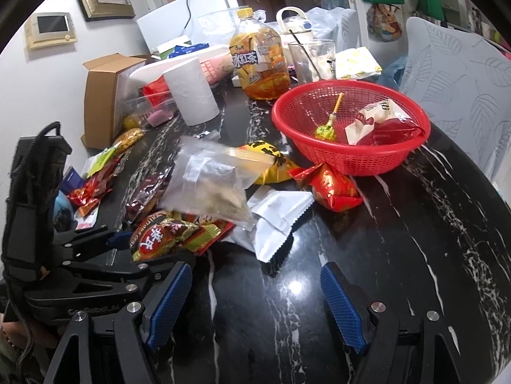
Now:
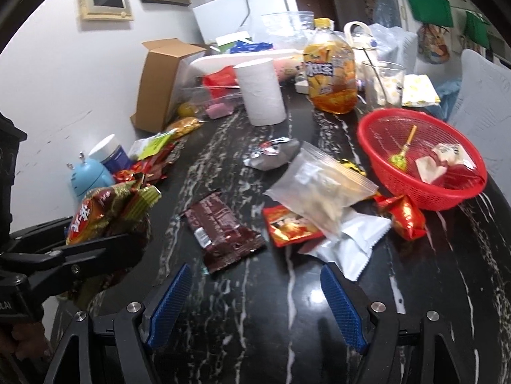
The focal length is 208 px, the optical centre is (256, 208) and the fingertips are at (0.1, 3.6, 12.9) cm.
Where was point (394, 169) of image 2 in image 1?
[311, 139]
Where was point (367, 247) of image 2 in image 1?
[284, 225]
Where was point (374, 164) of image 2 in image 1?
[291, 139]
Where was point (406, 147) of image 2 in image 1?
[333, 116]
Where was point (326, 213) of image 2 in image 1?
[228, 201]
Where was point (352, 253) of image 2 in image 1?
[265, 232]
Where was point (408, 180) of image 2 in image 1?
[328, 147]
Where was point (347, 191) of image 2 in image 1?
[243, 172]
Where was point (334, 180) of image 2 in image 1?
[227, 165]
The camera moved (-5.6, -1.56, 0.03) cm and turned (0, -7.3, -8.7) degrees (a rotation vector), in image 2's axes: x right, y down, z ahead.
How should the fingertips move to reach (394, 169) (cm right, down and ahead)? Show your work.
Match in image 1: (311, 139)
Lens distortion: too large to triangulate
Estimated depth: about 15.6 cm
Right of the camera: about 12.5 cm
Down from the camera: about -3.6 cm
From the fingertips = (right, down, depth) - fingertips = (12.5, -3.6, 15.6) - (0.1, 3.6, 12.9) = (12.4, -7.2, 2.7) cm
Between the fingers? no
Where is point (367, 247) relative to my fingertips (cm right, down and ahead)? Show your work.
Match in image 1: (284, 225)
Lens distortion: too large to triangulate
Estimated depth: about 16.0 cm
Right of the camera: about 9.7 cm
Down from the camera: about 3.4 cm
From the fingertips = (right, down, depth) - fingertips = (9.7, 3.4, 16.0) - (0.1, 3.6, 12.9) = (9.6, -0.2, 3.1) cm
Between the fingers? no
